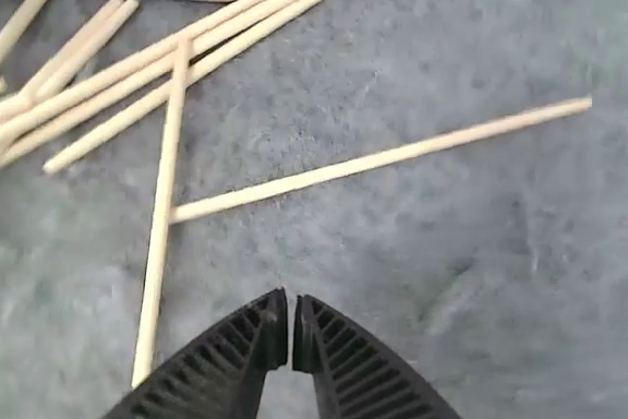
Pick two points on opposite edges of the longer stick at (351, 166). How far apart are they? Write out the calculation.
Physical size: about 19.5 cm
Edge pixels: (172, 216), (591, 101)
Apparent size = sqrt((591 - 172)^2 + (216 - 101)^2) = 434 px
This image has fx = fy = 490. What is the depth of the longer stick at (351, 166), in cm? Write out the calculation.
Depth = focal length * physical size / apparent size = 490 * 19.5 / 434 = 22.0 cm
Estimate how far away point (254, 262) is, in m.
0.193
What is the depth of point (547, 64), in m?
0.232
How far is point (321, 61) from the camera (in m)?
0.216
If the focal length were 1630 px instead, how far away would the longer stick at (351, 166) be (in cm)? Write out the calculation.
Depth = focal length * physical size / apparent size = 1630 * 19.5 / 434 = 73.2 cm
